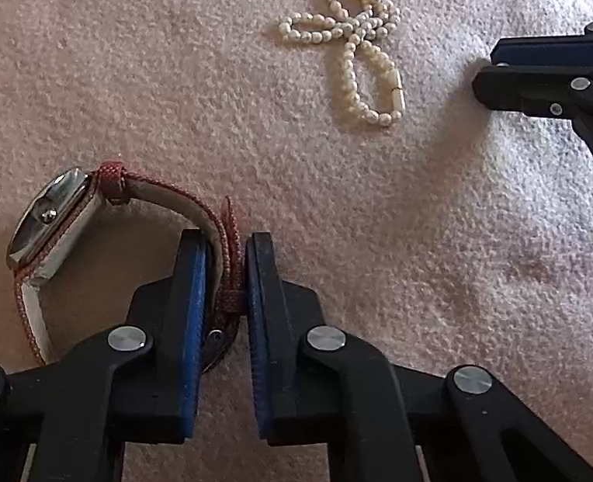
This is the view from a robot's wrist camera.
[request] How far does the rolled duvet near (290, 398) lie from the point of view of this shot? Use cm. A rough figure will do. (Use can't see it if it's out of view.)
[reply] can't see it
[request] Find a red-strapped wristwatch. Give the pixel, then the depth in cm. (Use can't see it if it's out of view.)
[reply] (74, 233), 11 cm
[request] Please compute the straight-line distance between pixel (426, 324) and pixel (182, 379). Use cm. A rough figure will do.
[reply] 9 cm or so.
